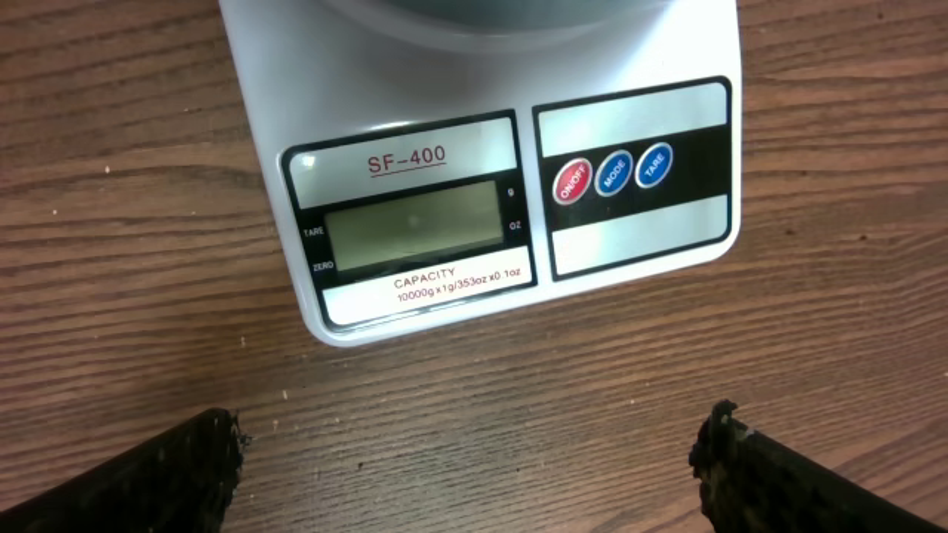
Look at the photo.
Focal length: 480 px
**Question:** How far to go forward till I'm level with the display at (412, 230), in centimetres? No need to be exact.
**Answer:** 7cm along the approach axis.

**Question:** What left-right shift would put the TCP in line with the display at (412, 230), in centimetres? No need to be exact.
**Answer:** For the display at (412, 230): 2cm to the left.

